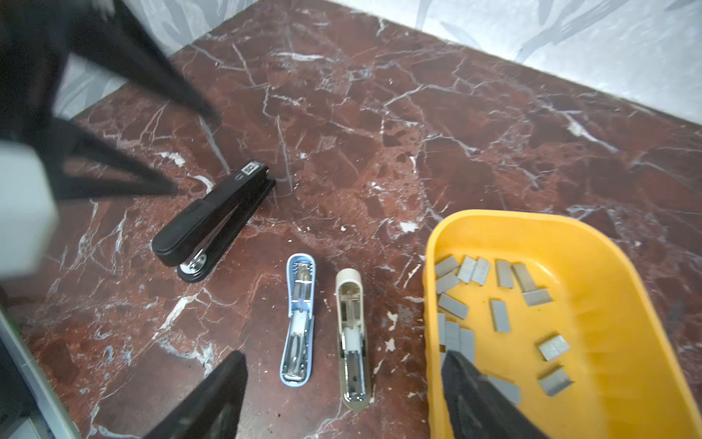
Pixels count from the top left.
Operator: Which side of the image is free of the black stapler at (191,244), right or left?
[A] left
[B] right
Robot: B
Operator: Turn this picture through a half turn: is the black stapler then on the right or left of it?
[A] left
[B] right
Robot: B
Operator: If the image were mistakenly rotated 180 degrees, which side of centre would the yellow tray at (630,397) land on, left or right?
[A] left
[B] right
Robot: A
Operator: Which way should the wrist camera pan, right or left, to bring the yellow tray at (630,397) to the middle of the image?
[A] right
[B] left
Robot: A
